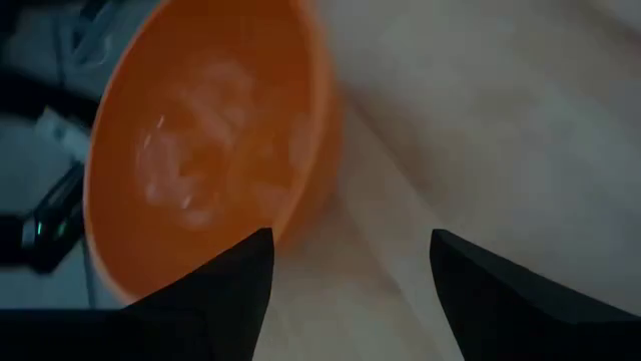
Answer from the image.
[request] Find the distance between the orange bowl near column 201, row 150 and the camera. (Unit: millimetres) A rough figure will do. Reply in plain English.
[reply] I'd say 240 millimetres.
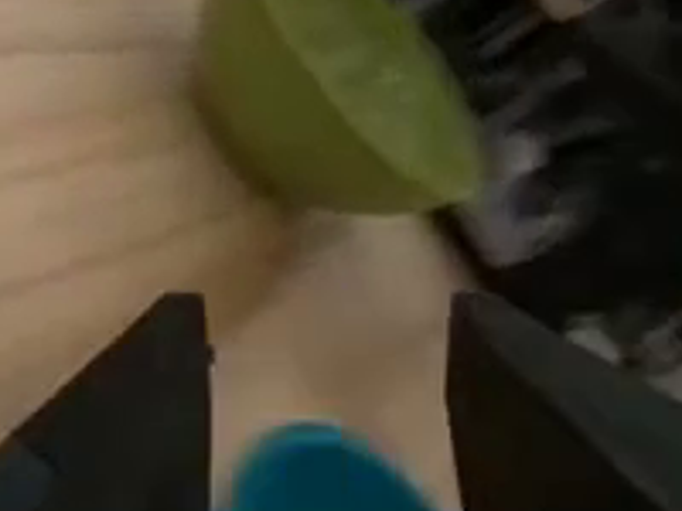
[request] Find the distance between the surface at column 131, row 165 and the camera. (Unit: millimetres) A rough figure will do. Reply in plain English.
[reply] I'd say 474 millimetres.
